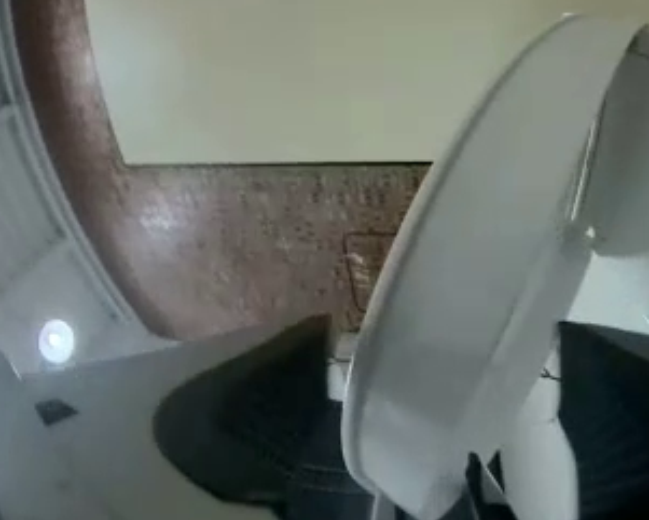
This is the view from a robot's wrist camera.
Estimate depth: the spot at pixel (533, 439). In centimetres, please.
The range from the camera to the spot at pixel (533, 439) is 213 cm.
As seen in the photo, which lies farther from the camera: the spot at pixel (307, 197) or the spot at pixel (242, 303)?
Comparing how far the spot at pixel (307, 197) and the spot at pixel (242, 303) are from the camera, the farther is the spot at pixel (242, 303).
How much distance separates the camera from the spot at pixel (371, 212)? In centimetres, please.
From where the picture was taken, the spot at pixel (371, 212) is about 288 cm away.
Is the distance from the camera to the spot at pixel (300, 223) smaller than the distance from the camera to the spot at pixel (307, 162)? Answer yes or no.
no
Camera-to-spot at pixel (311, 270) range? In centimetres, please.
The spot at pixel (311, 270) sits 362 cm from the camera.
